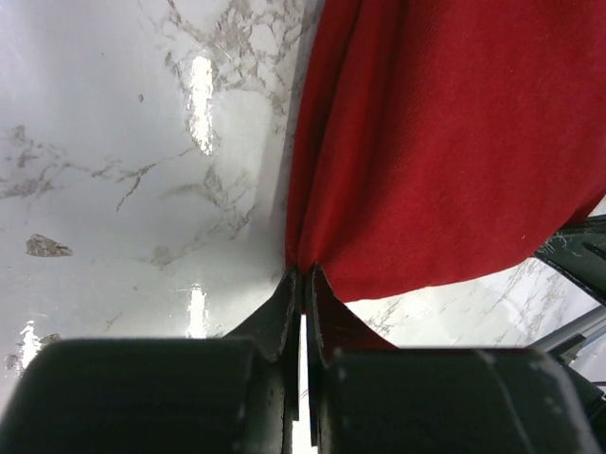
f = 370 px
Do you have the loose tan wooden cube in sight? no
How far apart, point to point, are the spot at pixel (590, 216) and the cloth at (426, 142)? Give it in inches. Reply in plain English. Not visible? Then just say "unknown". ~7.0 inches
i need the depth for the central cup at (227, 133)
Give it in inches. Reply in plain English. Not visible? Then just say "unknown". unknown
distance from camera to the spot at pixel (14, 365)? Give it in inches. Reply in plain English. 4.4 inches from the camera.
